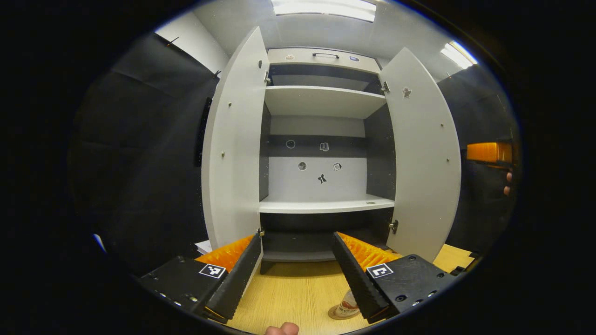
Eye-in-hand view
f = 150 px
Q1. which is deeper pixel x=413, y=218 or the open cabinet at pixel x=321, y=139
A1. The open cabinet at pixel x=321, y=139.

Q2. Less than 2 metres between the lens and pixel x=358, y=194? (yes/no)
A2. Yes.

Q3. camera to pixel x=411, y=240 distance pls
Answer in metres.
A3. Roughly 0.291 metres.

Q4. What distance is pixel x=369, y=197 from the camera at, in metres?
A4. Roughly 0.565 metres.

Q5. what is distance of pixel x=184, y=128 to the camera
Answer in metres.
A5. Roughly 0.704 metres.

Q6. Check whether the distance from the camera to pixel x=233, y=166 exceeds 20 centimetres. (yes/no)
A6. Yes.

